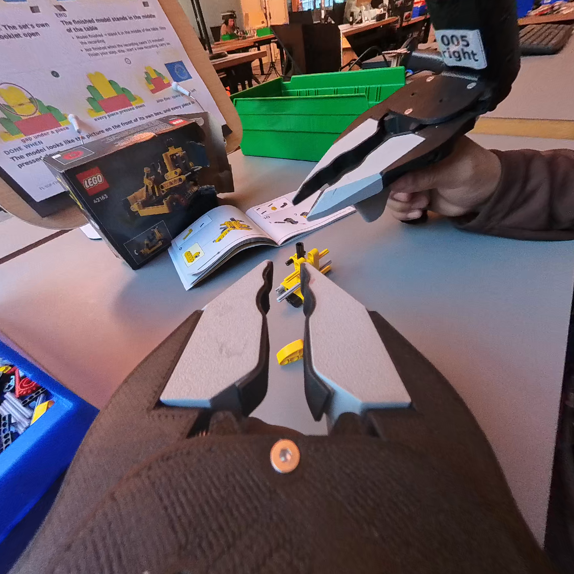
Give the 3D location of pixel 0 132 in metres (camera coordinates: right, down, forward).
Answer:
(-0.281, -0.152, 0.241)

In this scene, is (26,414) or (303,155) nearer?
(26,414)

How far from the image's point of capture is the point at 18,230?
41.6 centimetres

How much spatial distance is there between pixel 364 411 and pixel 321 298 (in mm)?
47

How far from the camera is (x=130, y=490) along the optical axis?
0.045 m

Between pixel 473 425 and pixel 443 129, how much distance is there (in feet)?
0.660

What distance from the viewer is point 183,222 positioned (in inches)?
12.62

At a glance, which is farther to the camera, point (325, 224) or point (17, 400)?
point (325, 224)

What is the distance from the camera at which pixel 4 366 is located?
215 mm

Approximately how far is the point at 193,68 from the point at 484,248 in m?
0.462

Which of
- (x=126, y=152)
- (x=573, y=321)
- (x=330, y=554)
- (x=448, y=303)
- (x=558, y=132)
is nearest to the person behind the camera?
(x=330, y=554)

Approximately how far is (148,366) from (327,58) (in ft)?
6.471

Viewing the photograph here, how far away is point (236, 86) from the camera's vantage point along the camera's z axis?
1.886 meters

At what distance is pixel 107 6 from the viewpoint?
0.972 feet

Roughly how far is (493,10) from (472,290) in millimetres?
188

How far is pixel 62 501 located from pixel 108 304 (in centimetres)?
26.1

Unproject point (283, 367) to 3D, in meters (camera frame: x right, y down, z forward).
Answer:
(-0.002, 0.063, 0.188)

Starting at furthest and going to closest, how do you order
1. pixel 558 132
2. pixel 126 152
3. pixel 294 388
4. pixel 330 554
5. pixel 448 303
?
pixel 558 132
pixel 126 152
pixel 448 303
pixel 294 388
pixel 330 554

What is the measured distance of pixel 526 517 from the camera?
0.389 feet

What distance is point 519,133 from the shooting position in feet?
1.373

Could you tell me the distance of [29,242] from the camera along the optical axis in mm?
380

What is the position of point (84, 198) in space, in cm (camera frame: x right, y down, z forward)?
(-18.5, -8.1, 22.3)

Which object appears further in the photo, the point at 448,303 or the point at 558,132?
the point at 558,132
